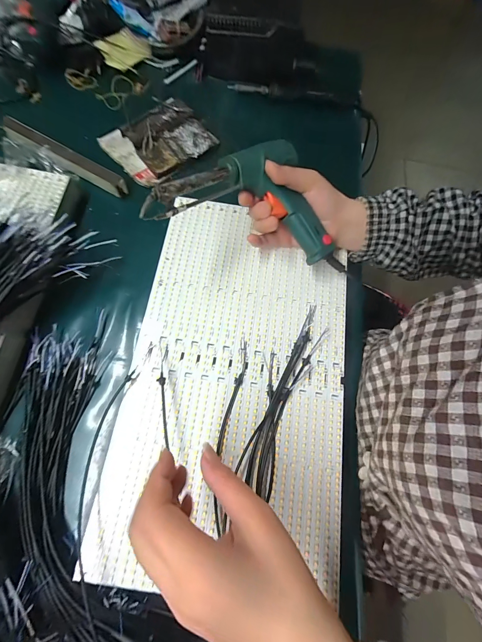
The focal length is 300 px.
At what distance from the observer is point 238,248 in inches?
14.91

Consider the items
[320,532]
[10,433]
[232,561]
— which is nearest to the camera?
[232,561]

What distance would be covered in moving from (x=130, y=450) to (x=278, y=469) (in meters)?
0.15

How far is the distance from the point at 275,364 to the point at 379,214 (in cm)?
21.0

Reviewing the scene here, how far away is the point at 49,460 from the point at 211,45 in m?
0.64

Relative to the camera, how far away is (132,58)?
49.9 centimetres

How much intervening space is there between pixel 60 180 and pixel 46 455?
33.8 cm

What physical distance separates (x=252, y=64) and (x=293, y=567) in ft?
2.17

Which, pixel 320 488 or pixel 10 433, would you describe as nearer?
pixel 320 488

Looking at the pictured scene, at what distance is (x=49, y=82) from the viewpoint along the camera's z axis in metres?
0.48

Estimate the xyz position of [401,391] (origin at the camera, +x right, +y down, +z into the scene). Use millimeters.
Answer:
(135, 59, 250)

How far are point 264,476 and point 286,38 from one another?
2.015 feet

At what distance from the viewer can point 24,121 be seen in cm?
46.7

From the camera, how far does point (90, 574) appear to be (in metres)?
0.26

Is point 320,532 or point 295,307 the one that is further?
point 295,307

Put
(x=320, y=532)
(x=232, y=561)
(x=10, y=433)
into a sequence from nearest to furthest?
(x=232, y=561)
(x=320, y=532)
(x=10, y=433)

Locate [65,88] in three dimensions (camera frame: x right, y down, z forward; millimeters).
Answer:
(-283, -375, 479)

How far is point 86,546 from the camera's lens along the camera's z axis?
0.27 meters

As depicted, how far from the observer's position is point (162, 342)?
33.4 cm

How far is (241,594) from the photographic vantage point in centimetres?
15.8

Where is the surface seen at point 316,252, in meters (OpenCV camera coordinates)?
(0.085, -0.077, 0.334)

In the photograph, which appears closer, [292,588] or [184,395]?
[292,588]

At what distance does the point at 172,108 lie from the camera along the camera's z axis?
0.46m
